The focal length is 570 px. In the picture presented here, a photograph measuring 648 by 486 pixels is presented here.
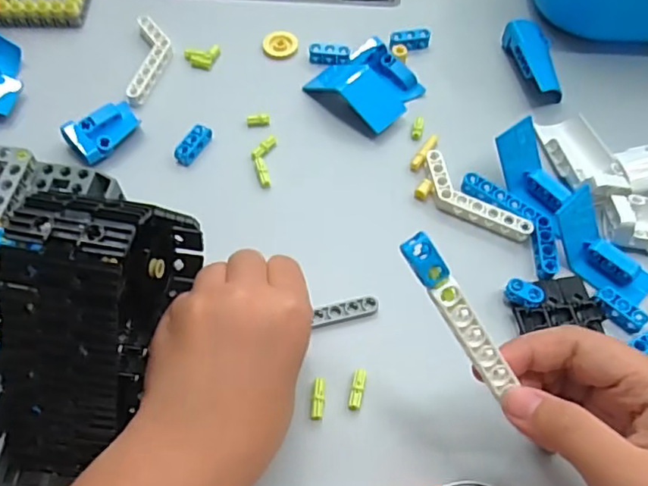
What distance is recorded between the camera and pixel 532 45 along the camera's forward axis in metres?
0.403

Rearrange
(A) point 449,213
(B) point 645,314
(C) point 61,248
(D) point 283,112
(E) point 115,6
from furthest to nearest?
(E) point 115,6
(D) point 283,112
(A) point 449,213
(B) point 645,314
(C) point 61,248

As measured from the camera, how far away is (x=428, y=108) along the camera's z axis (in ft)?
1.292

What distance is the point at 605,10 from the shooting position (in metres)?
0.402

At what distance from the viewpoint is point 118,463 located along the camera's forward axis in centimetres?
21.4

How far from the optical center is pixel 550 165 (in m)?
0.367

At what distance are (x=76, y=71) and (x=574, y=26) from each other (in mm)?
358

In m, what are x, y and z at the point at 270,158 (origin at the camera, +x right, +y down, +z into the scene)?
(-0.035, -0.054, 0.371)

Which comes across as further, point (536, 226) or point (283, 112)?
point (283, 112)

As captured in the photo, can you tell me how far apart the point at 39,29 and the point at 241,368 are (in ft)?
1.105

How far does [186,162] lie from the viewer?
1.208 feet

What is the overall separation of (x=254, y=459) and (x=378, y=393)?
9.0cm

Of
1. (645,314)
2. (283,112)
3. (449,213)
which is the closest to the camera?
(645,314)

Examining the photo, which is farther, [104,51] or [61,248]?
[104,51]

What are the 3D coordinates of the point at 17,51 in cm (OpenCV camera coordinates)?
(-22.0, -13.7, 41.3)

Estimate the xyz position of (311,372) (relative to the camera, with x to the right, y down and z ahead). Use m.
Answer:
(-0.006, 0.069, 0.297)

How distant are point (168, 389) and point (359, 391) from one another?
0.349 feet

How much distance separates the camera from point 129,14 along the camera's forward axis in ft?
1.448

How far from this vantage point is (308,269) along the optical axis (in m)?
0.329

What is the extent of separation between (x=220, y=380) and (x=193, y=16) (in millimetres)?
317

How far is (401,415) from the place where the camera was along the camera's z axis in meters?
0.289

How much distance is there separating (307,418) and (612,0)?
1.125ft

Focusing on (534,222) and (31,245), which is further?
(534,222)
